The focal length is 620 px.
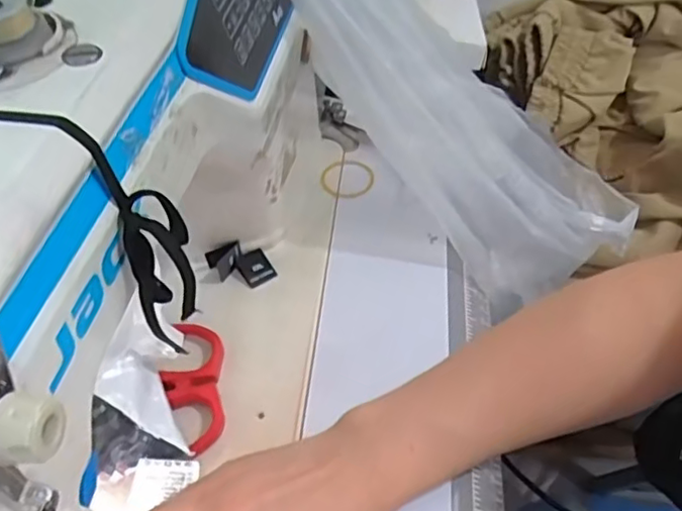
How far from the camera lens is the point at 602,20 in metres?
0.653

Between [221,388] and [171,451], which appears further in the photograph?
[221,388]

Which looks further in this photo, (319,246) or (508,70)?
(508,70)

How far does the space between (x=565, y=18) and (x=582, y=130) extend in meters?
0.117

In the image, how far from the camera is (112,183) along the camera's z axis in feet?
0.693

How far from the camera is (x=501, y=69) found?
655 mm

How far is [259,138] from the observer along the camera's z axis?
33.7cm

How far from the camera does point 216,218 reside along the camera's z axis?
412 millimetres

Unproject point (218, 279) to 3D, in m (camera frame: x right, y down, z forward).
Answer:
(-0.084, 0.016, 0.431)

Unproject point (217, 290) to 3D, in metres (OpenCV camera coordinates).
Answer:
(-0.084, 0.024, 0.427)

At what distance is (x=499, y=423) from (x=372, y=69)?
0.694 feet

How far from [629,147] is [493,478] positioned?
0.463m

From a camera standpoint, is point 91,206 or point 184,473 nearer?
point 91,206

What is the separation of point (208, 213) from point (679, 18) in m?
0.546

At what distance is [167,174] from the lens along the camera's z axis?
25.3 cm

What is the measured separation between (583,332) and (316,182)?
0.247 meters

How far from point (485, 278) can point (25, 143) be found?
328 millimetres

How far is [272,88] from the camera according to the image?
336mm

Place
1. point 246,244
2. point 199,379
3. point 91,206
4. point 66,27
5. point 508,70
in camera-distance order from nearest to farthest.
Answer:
point 91,206, point 66,27, point 199,379, point 246,244, point 508,70

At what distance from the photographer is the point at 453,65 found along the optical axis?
41.5 cm

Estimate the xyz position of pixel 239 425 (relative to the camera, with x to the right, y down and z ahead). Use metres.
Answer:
(-0.058, 0.099, 0.363)

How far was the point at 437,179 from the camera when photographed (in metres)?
0.420

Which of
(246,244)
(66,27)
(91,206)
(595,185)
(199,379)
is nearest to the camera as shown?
(91,206)
